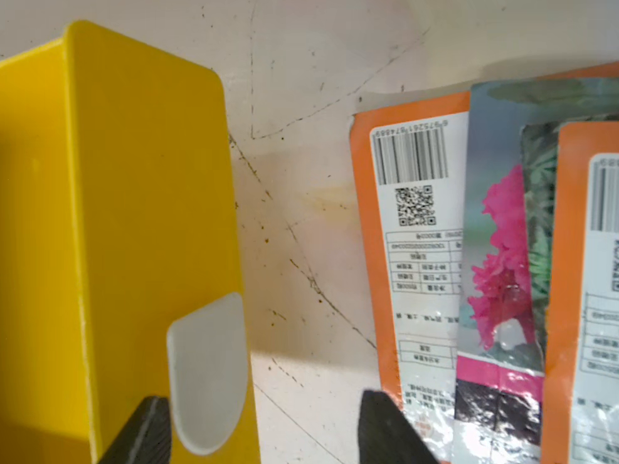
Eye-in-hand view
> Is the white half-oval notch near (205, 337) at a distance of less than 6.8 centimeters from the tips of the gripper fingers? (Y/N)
Y.
